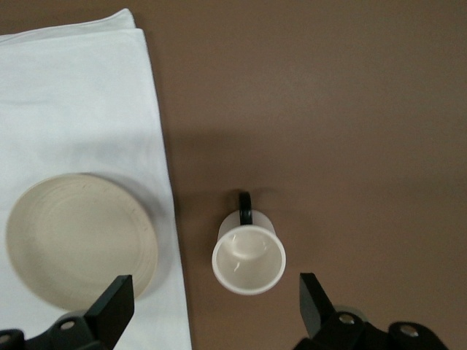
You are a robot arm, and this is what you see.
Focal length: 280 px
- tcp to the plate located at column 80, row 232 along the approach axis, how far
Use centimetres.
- About 26.6 cm, forward only.
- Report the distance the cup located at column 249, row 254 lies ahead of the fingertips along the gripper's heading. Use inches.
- 10.8 in forward.
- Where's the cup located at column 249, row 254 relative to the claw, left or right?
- Right!
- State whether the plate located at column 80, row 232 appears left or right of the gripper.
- Should be left.
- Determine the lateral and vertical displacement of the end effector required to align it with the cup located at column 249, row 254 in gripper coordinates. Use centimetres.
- The alignment correction needed for the cup located at column 249, row 254 in the gripper's frame is 3.5 cm right and 9.7 cm down.
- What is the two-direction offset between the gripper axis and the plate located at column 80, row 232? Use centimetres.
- It's 22.5 cm left and 5.9 cm down in the gripper's frame.
